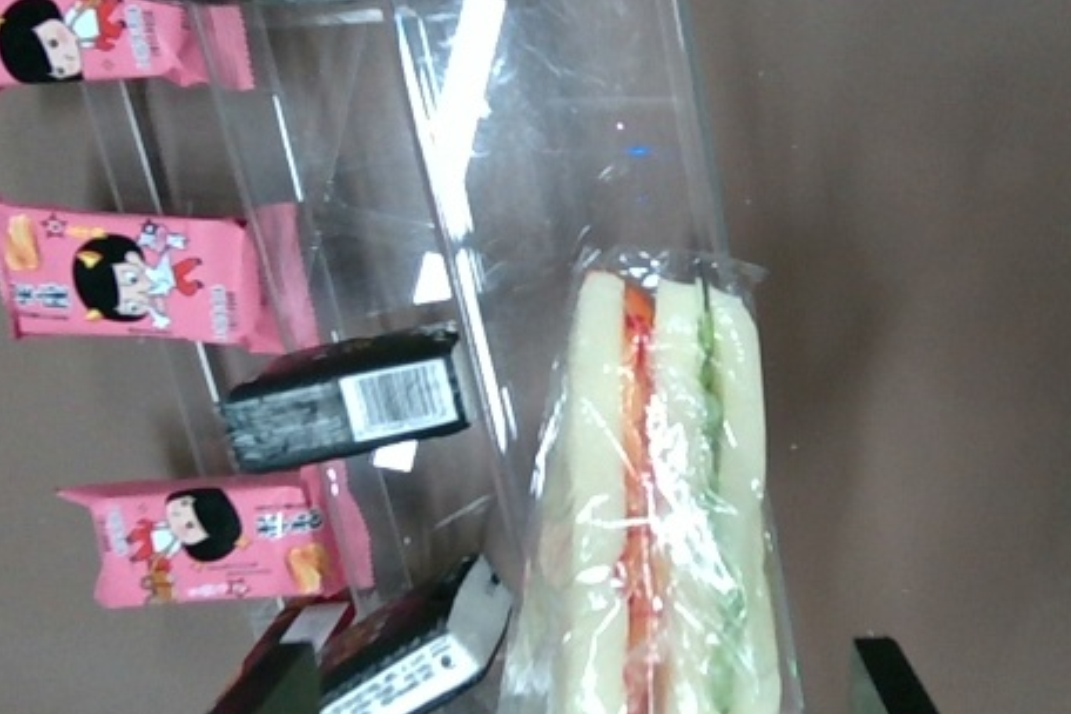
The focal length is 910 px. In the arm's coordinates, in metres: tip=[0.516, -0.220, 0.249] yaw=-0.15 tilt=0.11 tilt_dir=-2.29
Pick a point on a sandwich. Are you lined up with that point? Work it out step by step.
Sandwich: at (654, 597)
Where the gripper would land: (618, 529)
Offset right in the picture ≈ 0.008 m
Offset up in the picture ≈ -0.013 m
Picture right, in the arm's axes = (cos(yaw), sin(yaw)) = (cos(-0.15), sin(-0.15)) = (0.989, -0.149)
Picture up, in the arm's axes = (-sin(yaw), cos(yaw)) = (0.149, 0.989)
Move = offset right × picture right + offset up × picture up = 0.008 × (0.989, -0.149) + (-0.013) × (0.149, 0.989) = (0.006, -0.014) m
New position = tip + move = (0.516, -0.220) + (0.006, -0.014) = (0.522, -0.234) m
Length of the move = √(0.006² + (-0.014)²) = 0.015 m
Lined up (within 0.02 m)? 0.015 < 0.02, so yes
